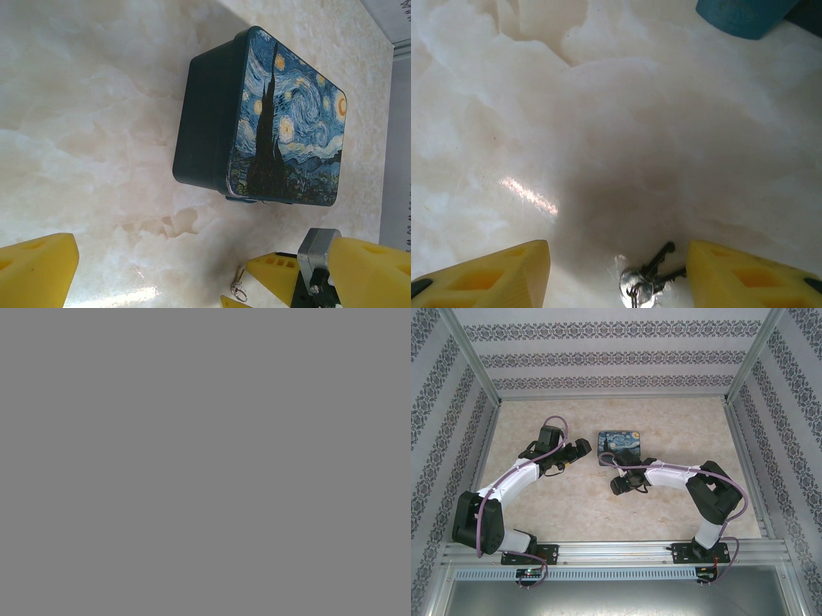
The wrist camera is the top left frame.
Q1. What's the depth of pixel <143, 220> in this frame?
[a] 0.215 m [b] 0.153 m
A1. a

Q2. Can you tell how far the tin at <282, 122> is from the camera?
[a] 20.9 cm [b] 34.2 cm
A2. a

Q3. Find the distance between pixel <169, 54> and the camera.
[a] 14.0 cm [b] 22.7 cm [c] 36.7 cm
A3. b

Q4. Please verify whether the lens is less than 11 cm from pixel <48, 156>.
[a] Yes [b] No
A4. b

